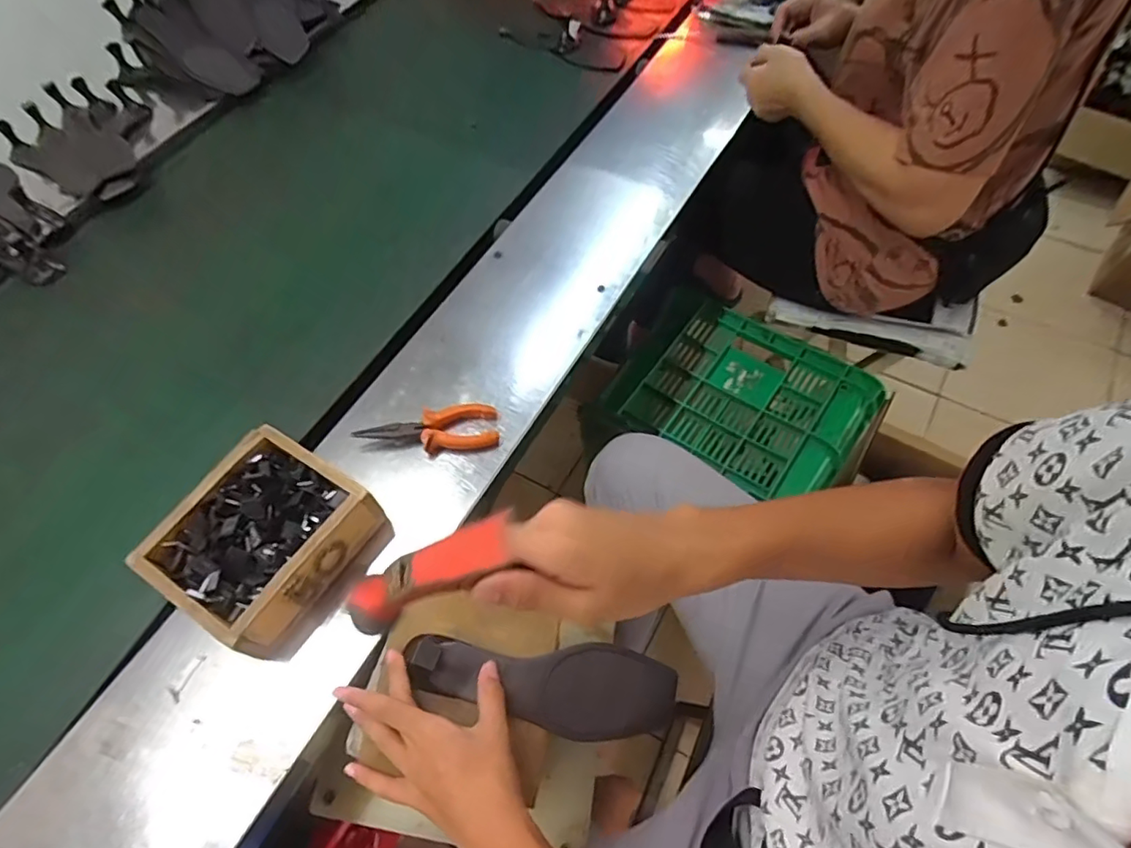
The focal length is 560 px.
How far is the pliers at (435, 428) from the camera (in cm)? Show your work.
Edges: (352, 436), (498, 429)
Physical size across the view ≈ 16.2 cm
Size in the image = sqrt((498 - 352)^2 + (436 - 429)^2) = 146 px
Depth = focal length * physical size / size in the image = 560 * 16.2 / 146 = 62.1 cm
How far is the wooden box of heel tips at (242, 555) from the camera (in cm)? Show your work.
Edges: (330, 464), (196, 624)
Physical size across the view ≈ 20.6 cm
Size in the image = sqrt((330 - 196)^2 + (624 - 464)^2) = 209 px
Depth = focal length * physical size / size in the image = 560 * 20.6 / 209 = 55.2 cm
